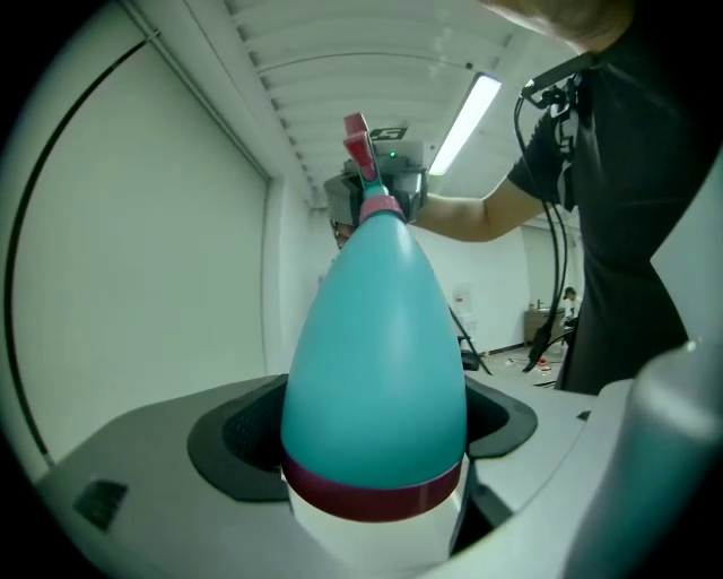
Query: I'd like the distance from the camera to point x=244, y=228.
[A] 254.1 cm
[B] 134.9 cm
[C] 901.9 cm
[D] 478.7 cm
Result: [B] 134.9 cm
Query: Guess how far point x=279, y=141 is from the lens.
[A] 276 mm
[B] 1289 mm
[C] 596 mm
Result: [B] 1289 mm
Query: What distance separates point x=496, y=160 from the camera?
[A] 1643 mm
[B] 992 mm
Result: [A] 1643 mm
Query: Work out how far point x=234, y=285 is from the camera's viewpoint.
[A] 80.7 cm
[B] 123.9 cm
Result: [B] 123.9 cm
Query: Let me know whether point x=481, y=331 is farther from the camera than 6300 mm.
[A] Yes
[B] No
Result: [B] No
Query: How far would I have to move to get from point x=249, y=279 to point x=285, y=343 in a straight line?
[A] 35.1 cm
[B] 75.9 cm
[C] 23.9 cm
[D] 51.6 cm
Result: [B] 75.9 cm
